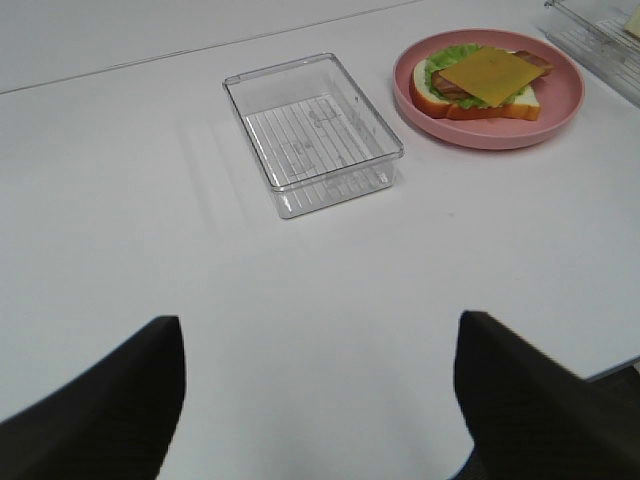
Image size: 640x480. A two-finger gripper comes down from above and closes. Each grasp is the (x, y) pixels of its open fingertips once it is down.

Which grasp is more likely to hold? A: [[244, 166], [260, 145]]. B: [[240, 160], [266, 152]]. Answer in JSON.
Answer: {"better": "B", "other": "off_balance"}

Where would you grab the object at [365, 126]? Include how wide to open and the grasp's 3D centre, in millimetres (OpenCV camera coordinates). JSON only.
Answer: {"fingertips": [[240, 160], [266, 153]], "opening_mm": 29, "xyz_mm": [-68, -65, 521]}

